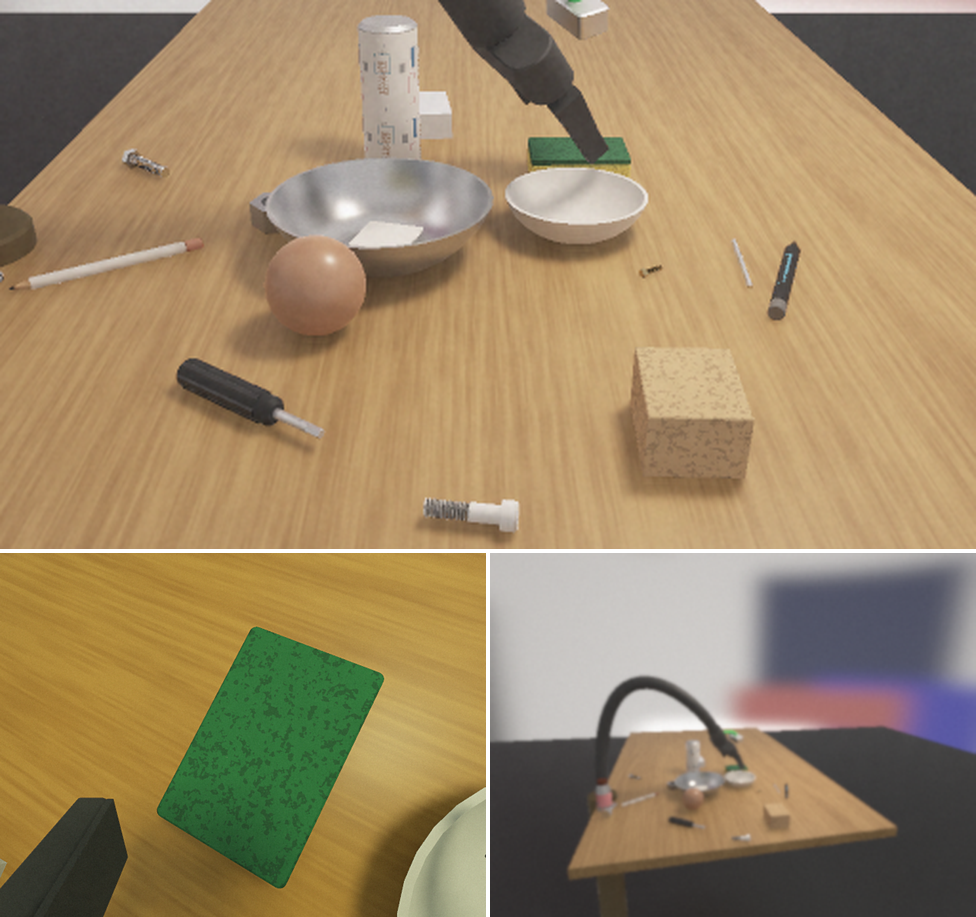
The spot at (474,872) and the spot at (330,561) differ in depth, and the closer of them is the spot at (474,872).
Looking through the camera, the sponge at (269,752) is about 0.116 m away.
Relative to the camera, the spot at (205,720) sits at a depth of 0.124 m.
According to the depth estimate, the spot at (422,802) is 0.128 m from the camera.
